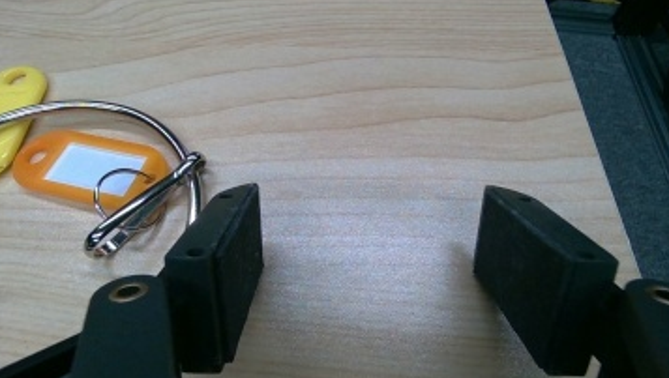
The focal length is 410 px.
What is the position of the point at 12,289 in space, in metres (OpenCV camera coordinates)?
(-0.084, 0.026, 0.105)

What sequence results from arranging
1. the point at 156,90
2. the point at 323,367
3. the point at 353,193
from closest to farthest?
1. the point at 323,367
2. the point at 353,193
3. the point at 156,90

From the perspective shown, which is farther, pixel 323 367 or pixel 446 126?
pixel 446 126

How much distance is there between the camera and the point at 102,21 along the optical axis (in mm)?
158

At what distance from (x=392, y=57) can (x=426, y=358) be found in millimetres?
102

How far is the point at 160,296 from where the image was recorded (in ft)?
0.203

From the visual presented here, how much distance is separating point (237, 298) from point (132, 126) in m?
0.085

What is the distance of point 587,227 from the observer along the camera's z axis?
4.52 inches

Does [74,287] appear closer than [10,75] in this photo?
Yes

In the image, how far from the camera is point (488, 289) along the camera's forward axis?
98 millimetres

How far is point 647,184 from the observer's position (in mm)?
815

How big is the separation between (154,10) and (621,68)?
1.133 meters

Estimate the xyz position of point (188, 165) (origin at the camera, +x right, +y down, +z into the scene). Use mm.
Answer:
(-41, -6, 114)

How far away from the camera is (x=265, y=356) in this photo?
0.097 m

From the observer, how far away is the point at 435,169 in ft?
0.408

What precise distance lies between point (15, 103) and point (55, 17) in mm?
47

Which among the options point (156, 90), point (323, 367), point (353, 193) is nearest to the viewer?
point (323, 367)

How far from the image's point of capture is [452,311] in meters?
0.103

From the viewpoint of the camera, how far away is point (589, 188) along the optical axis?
0.121 metres

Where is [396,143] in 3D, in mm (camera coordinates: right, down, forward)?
(20, -14, 129)

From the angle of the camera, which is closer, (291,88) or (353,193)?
(353,193)

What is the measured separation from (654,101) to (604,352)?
1.117 metres

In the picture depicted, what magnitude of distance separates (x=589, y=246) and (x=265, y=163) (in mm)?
88
